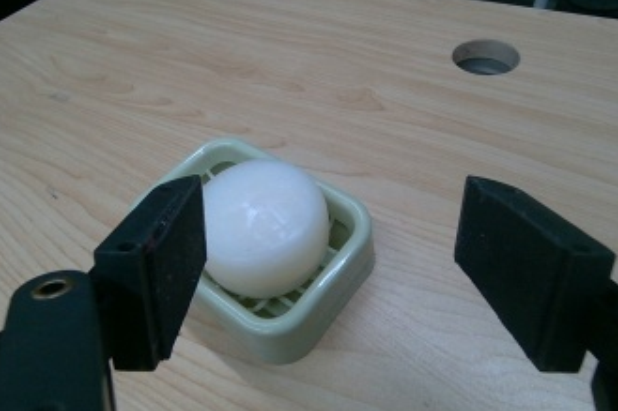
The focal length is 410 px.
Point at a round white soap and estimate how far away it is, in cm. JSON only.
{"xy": [267, 218], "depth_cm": 18.1}
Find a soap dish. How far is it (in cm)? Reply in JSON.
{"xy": [277, 325], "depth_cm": 17.2}
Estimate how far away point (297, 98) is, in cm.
32.0
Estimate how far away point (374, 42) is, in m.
0.355
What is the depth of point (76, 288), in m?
0.065
